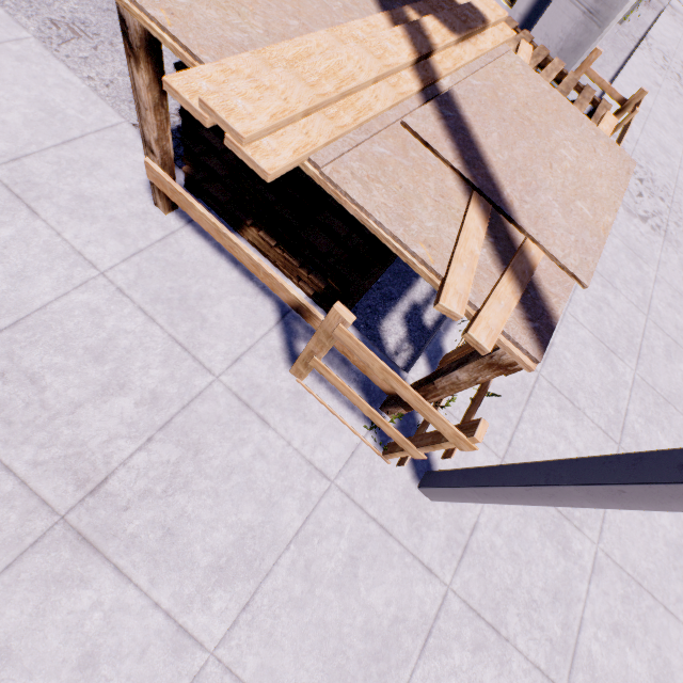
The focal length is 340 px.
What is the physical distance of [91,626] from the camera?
1.97 metres

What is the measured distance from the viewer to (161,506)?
2299 millimetres

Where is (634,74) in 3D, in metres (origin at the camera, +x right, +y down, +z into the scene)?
(8.60, -7.85, 10.03)

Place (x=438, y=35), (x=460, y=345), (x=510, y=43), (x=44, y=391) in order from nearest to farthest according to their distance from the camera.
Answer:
(x=44, y=391), (x=438, y=35), (x=460, y=345), (x=510, y=43)

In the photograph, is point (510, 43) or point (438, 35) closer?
point (438, 35)

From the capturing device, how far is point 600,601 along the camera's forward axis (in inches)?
123

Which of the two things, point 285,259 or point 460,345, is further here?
point 460,345

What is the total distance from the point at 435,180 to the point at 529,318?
97 cm

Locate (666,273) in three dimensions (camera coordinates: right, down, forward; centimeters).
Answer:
(570, -119, 599)

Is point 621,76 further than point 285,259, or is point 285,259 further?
point 621,76

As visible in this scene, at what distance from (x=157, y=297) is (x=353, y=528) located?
244 centimetres

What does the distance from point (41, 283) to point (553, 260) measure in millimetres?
3578

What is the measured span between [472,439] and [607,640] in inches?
112

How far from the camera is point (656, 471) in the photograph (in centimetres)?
141

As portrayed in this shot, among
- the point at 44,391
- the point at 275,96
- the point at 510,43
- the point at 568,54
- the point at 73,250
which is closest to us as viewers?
the point at 275,96

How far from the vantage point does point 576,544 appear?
3.28m

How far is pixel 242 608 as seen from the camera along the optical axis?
2.24 m

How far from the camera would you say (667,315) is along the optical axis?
5461 mm

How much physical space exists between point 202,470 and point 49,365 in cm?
129

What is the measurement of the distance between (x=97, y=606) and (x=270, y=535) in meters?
1.04

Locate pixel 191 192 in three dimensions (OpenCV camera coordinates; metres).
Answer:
(-1.41, -1.40, 3.21)

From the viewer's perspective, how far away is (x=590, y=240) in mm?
2256

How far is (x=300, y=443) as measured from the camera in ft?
9.07
